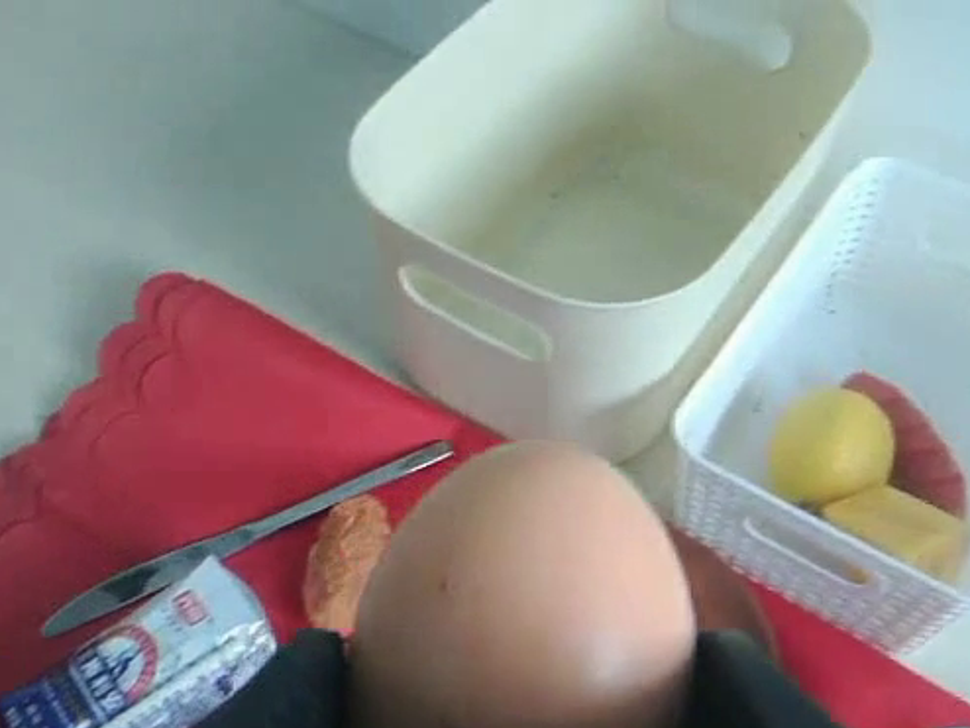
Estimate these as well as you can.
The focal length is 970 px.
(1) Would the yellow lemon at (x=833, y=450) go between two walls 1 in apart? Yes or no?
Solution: No
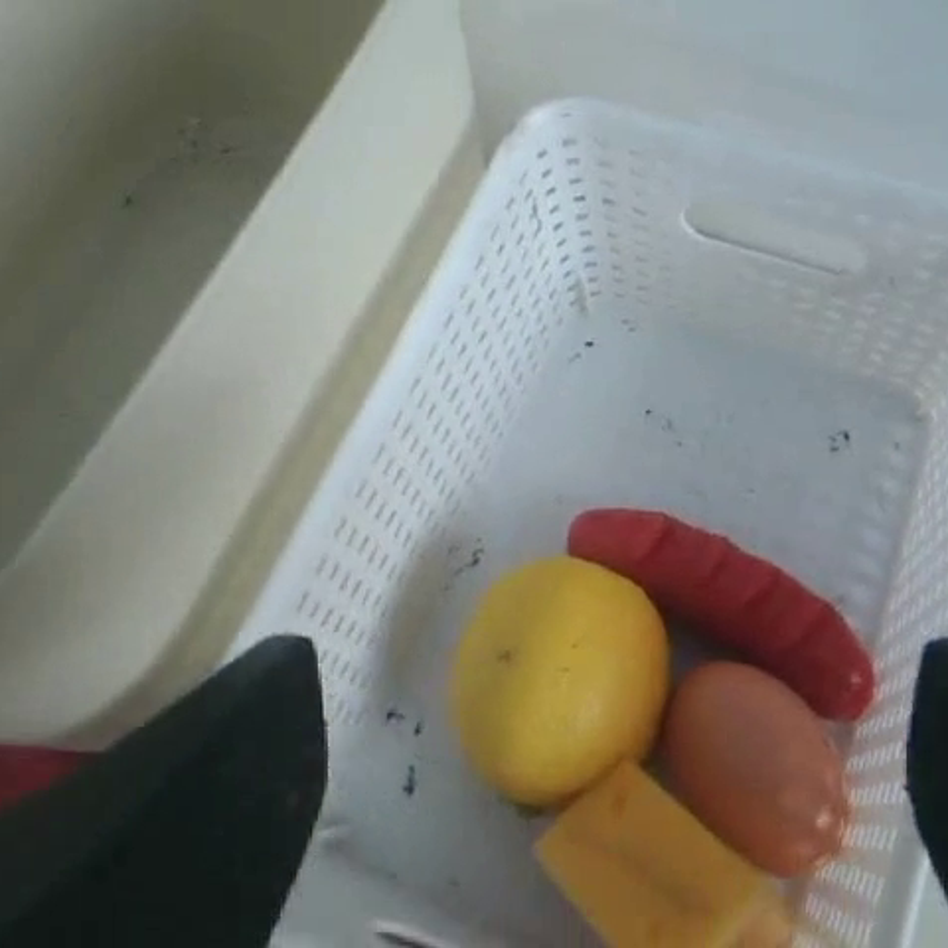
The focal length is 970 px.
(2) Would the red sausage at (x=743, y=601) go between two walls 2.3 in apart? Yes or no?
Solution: Yes
